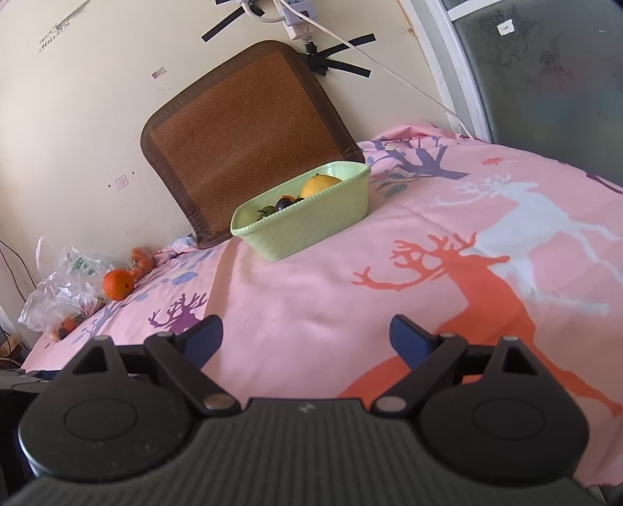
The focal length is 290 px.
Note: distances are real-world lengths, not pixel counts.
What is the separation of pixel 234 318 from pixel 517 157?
1.294ft

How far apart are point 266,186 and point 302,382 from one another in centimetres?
48.5

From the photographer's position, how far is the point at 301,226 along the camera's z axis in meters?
0.308

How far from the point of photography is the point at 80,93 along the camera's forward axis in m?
0.467

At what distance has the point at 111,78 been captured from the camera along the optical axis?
18.47 inches

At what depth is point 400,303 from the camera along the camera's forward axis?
190mm

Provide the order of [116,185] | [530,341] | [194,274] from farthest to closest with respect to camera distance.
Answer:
[116,185] → [194,274] → [530,341]

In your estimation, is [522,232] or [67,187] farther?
[67,187]

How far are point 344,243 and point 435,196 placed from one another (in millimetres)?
118

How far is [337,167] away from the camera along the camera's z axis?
0.423 meters

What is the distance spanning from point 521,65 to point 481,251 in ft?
1.233

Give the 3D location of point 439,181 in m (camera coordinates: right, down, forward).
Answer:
(0.169, -0.084, 0.327)

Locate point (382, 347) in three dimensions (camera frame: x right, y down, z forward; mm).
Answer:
(48, 60, 166)

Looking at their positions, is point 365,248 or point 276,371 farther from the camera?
point 365,248

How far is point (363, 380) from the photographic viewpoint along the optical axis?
6.00 inches

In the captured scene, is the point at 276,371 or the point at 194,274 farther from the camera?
the point at 194,274

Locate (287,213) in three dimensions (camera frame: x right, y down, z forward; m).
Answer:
(-0.017, -0.036, 0.292)

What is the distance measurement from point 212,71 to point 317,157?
0.949ft

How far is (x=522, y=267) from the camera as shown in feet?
0.512

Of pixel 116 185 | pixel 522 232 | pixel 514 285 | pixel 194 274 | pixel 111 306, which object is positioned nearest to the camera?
pixel 514 285

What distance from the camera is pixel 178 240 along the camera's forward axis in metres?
0.616

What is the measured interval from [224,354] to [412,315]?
14.8 cm

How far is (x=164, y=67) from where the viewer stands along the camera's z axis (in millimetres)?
483
